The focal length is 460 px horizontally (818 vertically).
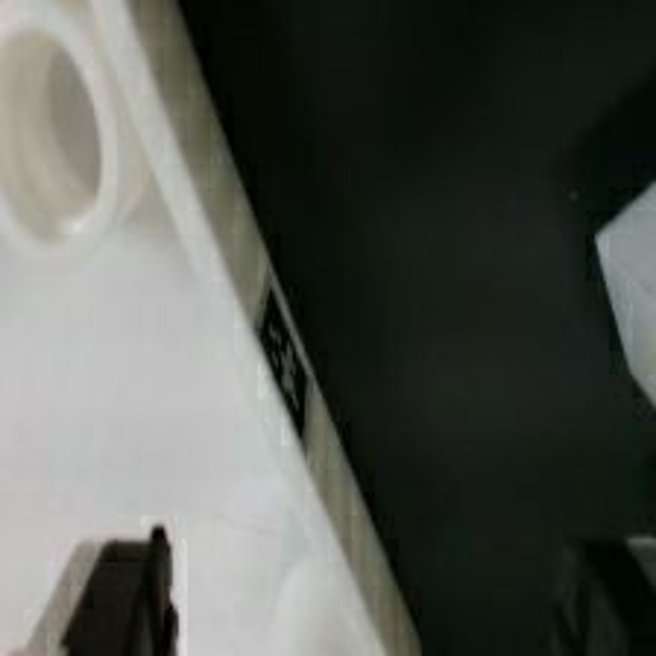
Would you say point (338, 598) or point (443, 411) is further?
point (443, 411)

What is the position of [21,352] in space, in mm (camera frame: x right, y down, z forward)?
(-95, 5, 143)

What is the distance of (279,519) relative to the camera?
0.15 m

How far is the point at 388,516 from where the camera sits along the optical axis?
0.16 m

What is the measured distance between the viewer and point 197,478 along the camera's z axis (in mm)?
152

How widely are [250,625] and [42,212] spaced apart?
4.02 inches

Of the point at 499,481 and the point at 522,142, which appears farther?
the point at 499,481

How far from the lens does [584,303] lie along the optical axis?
0.14 meters

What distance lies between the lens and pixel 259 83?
0.412ft

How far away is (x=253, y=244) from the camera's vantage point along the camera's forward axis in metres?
0.13

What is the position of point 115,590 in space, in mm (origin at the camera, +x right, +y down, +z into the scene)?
(-33, 23, 71)

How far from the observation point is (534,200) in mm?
132

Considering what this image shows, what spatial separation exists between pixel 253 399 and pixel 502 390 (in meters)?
0.08

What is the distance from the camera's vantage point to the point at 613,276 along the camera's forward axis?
0.13 meters

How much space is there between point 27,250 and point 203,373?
0.05 m

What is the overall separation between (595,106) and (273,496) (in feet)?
0.38

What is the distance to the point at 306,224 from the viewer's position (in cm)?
13.4

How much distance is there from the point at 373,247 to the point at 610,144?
0.07m

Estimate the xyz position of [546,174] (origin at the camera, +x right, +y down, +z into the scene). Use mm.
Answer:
(60, -23, 130)

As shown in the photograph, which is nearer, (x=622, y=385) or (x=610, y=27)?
(x=610, y=27)
